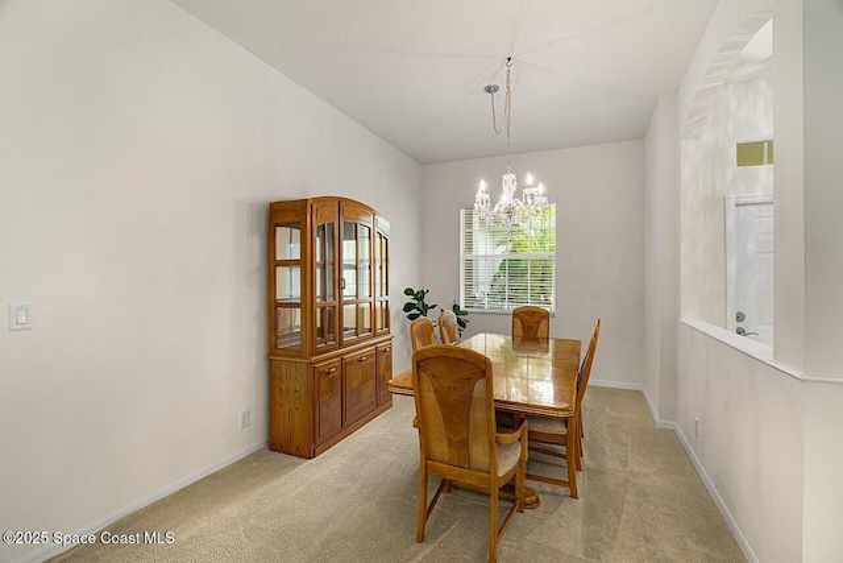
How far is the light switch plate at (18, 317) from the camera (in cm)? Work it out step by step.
Opposite edges: (20, 303), (20, 330)
Physical size ≈ 12.3 cm
Apparent size = 330 − 303 = 27 px
Focal length ≈ 380 px
Depth = focal length × physical size / apparent size = 380 × 12.3 / 27 = 173.1 cm
